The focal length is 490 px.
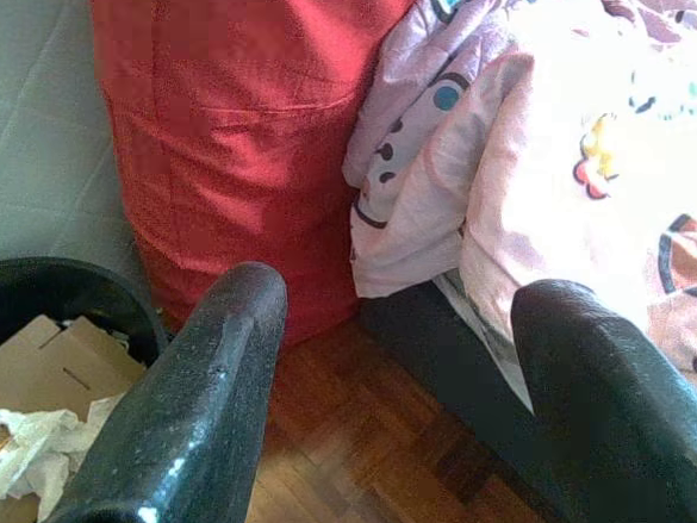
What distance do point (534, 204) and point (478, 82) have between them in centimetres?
13.1

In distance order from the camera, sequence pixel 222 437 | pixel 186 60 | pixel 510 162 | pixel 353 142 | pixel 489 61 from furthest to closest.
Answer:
pixel 353 142, pixel 489 61, pixel 510 162, pixel 186 60, pixel 222 437

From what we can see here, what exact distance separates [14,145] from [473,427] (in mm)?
734

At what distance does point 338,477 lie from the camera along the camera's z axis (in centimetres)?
74.0

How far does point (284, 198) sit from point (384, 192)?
11.8 cm

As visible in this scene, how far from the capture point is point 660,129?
47.4 centimetres

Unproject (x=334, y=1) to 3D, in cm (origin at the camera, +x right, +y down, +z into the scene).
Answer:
(-1.2, -21.2, 39.1)

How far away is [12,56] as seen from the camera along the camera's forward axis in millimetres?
428

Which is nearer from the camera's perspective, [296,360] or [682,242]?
[682,242]

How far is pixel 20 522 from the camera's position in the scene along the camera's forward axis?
1.743 feet

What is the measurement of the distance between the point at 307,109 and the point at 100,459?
0.46m

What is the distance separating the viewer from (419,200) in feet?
1.63

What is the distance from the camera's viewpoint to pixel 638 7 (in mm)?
548

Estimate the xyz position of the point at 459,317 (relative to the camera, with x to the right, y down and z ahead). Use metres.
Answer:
(0.145, 0.073, 0.622)

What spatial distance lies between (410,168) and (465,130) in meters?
0.07

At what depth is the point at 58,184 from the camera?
53.5 cm

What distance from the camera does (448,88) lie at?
50.9 cm

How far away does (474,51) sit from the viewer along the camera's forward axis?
1.640 ft

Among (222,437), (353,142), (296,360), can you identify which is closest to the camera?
(222,437)

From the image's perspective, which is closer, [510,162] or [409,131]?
[510,162]

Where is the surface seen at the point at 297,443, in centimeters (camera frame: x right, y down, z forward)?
(-8.2, 29.2, 76.3)

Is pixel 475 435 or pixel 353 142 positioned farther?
pixel 475 435

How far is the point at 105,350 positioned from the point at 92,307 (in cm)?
5.5
